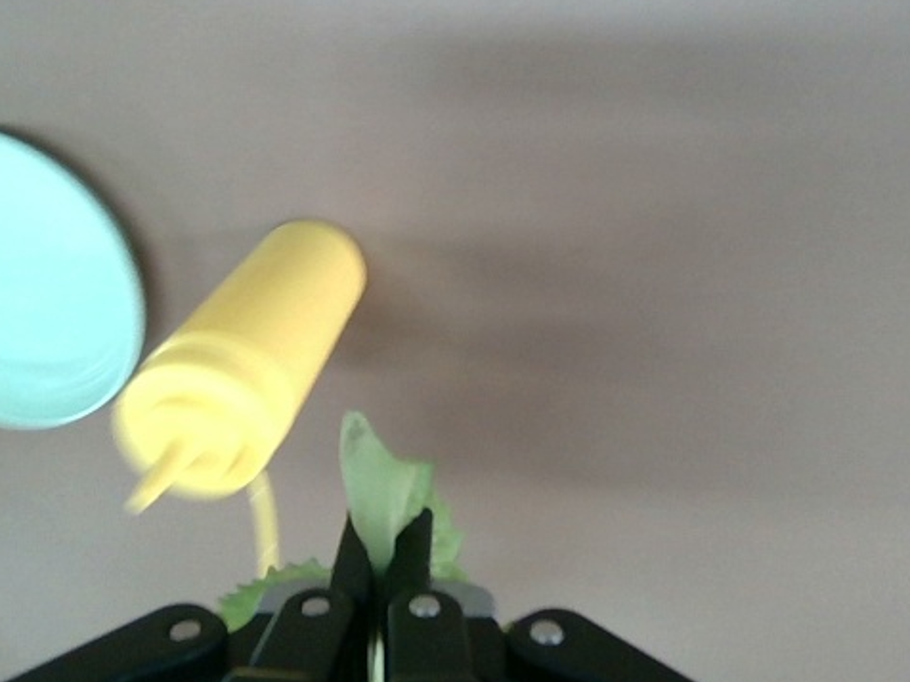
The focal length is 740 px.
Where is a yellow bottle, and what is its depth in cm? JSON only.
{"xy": [211, 405], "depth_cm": 27.8}
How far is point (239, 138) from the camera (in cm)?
41.0
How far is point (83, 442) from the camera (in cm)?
51.8
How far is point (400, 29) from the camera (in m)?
0.38
